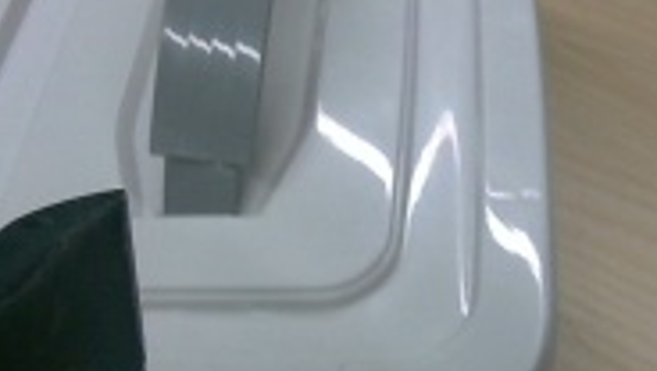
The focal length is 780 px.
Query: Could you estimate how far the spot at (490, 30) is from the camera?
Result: 0.209 meters
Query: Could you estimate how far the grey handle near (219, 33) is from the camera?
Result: 0.192 meters
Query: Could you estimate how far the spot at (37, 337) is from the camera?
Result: 0.072 meters
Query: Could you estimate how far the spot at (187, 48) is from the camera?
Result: 0.192 meters
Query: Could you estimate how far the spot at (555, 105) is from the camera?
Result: 0.360 meters
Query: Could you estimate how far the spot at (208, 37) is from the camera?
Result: 0.192 meters
